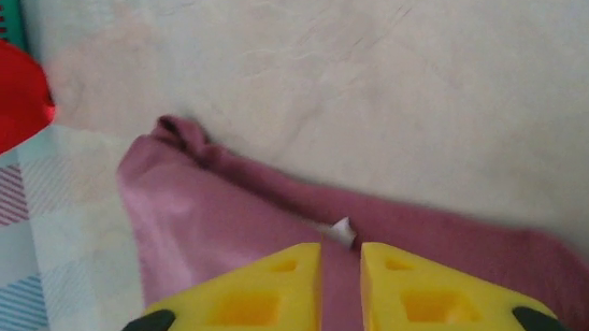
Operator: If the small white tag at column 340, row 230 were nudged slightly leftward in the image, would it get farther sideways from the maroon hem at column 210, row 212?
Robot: no
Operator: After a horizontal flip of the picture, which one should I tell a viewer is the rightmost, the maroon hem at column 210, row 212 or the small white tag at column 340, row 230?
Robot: the maroon hem
